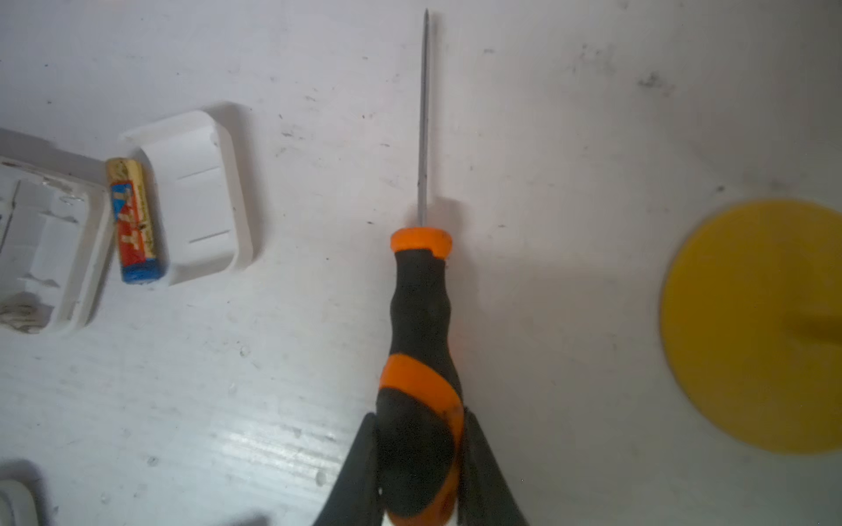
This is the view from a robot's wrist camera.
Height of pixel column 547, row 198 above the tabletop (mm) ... 0
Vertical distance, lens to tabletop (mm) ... 104
